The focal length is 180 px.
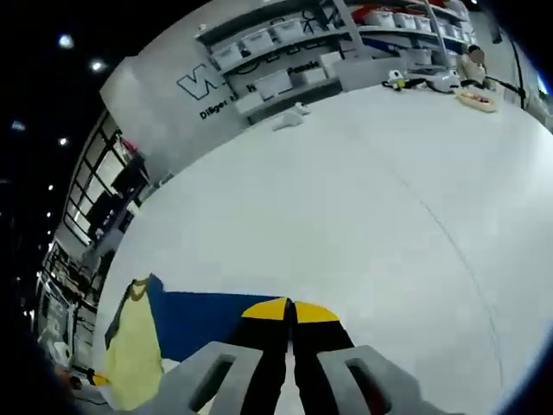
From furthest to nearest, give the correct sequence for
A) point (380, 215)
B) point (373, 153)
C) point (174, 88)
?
1. point (174, 88)
2. point (373, 153)
3. point (380, 215)

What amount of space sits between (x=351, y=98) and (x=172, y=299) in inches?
35.03

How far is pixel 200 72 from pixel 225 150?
2010mm

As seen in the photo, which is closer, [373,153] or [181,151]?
[373,153]

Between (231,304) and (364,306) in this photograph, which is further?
(231,304)

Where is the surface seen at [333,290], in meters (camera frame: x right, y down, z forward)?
(0.054, 0.086, 0.195)

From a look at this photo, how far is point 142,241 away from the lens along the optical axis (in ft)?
1.794

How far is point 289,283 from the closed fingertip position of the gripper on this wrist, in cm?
10.3

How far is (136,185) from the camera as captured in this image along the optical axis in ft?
6.608

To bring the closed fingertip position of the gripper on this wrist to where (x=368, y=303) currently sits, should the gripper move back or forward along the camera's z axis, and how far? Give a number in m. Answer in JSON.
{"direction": "forward", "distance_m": 0.041}

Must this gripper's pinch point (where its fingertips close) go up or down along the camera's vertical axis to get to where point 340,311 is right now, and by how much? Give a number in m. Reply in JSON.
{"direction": "down", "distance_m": 0.049}

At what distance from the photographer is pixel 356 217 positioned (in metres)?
0.250

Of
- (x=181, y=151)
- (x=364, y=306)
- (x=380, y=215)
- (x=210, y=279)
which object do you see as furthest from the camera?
(x=181, y=151)

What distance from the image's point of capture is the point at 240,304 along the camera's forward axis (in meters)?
0.220

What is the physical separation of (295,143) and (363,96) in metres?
0.441

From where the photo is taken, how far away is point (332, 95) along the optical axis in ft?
6.388

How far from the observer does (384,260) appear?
0.630ft

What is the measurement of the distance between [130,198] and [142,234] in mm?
1962

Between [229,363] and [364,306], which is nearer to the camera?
[229,363]

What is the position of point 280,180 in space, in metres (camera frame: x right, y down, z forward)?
(-0.014, -0.080, 0.393)

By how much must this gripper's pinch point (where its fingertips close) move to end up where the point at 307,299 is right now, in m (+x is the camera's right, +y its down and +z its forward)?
(0.013, 0.043, 0.073)

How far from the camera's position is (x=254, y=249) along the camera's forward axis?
0.289 m

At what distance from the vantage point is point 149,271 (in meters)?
0.389

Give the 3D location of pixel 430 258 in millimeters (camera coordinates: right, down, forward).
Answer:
(170, 49, 163)

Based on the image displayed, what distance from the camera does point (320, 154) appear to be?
15.75 inches

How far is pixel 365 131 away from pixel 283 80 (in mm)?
1819

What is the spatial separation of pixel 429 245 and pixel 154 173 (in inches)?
118.43
